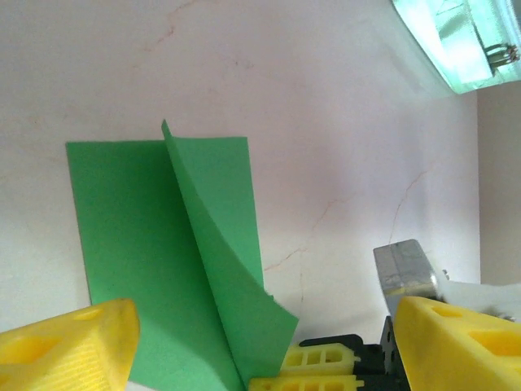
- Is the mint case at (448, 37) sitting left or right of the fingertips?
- Right
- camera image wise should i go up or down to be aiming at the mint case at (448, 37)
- Up
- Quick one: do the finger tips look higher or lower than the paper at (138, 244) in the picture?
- Lower
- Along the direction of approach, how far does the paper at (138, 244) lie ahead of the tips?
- 59 mm
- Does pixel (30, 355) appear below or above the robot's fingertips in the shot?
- Below
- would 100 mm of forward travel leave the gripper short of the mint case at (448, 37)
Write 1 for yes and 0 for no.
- 1
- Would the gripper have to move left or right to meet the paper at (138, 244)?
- Left
